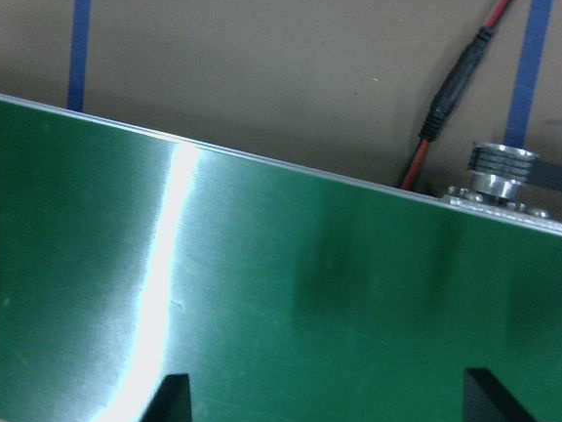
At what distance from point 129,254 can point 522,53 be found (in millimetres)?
208

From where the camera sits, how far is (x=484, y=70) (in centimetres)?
22.2

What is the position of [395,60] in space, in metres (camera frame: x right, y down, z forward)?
(0.059, -0.077, 0.229)

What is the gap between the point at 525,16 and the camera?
0.216 metres

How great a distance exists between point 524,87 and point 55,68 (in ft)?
0.842

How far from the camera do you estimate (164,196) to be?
18.9 centimetres

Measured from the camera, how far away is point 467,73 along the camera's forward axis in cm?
21.7

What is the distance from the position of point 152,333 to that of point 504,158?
16.7cm

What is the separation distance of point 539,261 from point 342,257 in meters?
0.072

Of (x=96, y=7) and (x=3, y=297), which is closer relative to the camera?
(x=3, y=297)

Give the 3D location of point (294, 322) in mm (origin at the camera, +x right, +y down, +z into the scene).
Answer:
(5, 46, 184)

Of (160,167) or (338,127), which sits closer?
(160,167)

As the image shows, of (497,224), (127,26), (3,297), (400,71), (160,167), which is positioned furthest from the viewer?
(127,26)

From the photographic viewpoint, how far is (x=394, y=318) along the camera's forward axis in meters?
0.176

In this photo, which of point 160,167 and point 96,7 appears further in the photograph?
point 96,7

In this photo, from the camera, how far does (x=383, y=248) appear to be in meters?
0.174

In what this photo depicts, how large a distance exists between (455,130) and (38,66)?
0.238m

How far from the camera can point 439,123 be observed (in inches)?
8.77

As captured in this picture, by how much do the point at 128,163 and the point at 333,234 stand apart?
3.54 inches

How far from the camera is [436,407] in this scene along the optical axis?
17.7 cm

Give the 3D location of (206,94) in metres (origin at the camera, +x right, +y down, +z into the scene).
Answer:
(-0.041, -0.064, 0.250)

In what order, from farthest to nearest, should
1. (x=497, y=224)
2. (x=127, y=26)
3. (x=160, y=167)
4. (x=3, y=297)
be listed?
(x=127, y=26)
(x=3, y=297)
(x=160, y=167)
(x=497, y=224)

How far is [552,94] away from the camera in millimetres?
217
